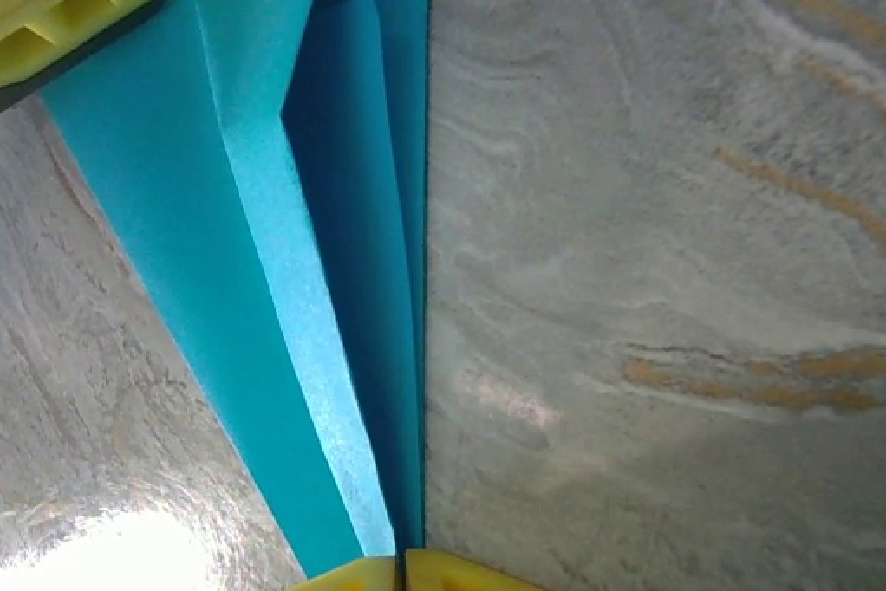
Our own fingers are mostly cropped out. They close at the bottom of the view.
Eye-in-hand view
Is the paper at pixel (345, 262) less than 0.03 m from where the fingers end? No.
